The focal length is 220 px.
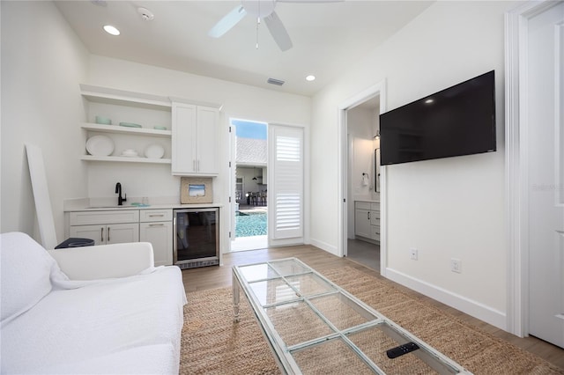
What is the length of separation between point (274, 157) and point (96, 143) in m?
2.60

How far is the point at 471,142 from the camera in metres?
1.77

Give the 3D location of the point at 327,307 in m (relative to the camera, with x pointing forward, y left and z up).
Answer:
(1.36, -0.28, -0.74)

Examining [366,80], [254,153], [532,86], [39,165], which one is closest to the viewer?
[532,86]

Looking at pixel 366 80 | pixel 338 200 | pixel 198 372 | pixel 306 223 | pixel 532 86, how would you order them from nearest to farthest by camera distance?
pixel 198 372 → pixel 532 86 → pixel 366 80 → pixel 338 200 → pixel 306 223

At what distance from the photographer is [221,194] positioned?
3682 mm

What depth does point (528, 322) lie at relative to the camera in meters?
1.59

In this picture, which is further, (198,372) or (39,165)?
(39,165)

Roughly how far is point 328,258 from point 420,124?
2.21 meters

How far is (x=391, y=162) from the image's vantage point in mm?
2514

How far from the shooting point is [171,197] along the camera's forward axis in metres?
3.42

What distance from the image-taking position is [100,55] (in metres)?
3.02

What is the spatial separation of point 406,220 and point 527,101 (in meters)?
1.37

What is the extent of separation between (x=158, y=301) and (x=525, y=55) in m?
2.90

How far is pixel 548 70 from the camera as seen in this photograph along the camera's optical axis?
4.93 ft

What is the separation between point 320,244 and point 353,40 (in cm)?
312

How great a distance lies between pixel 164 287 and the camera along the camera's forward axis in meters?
1.35

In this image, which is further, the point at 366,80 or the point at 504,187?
the point at 366,80

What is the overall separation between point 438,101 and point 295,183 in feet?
8.59

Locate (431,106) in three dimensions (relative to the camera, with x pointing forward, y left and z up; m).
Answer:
(2.07, -1.40, 0.76)

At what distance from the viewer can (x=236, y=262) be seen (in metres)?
3.22

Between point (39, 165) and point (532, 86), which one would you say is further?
point (39, 165)

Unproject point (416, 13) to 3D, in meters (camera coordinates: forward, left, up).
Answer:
(2.29, -1.39, 1.80)
